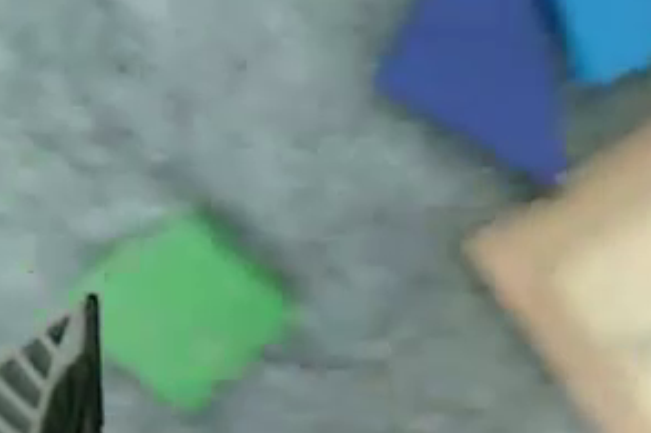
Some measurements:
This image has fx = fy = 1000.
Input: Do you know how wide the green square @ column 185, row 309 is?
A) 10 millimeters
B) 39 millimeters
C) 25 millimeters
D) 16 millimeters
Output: B
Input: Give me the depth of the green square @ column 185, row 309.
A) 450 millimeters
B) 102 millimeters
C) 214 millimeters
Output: C
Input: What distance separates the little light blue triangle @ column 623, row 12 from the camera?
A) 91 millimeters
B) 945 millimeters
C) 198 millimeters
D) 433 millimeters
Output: C
